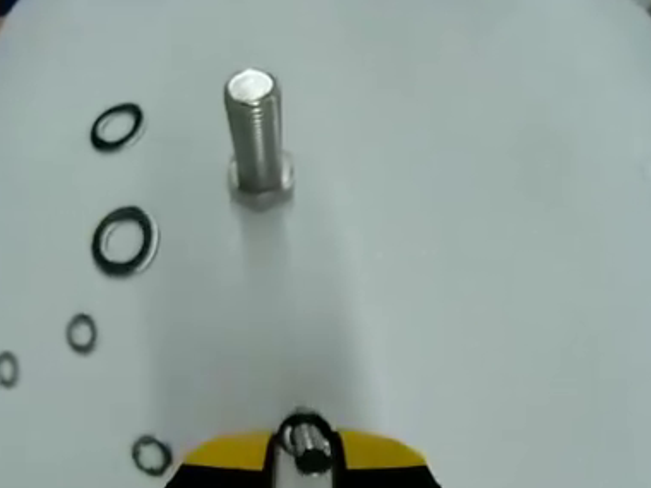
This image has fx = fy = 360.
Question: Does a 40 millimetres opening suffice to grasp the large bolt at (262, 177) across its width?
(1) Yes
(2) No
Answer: (1) Yes

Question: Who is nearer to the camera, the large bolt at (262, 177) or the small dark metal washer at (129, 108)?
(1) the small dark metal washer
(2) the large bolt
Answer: (2) the large bolt

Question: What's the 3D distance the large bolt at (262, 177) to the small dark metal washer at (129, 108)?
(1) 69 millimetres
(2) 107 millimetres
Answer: (2) 107 millimetres

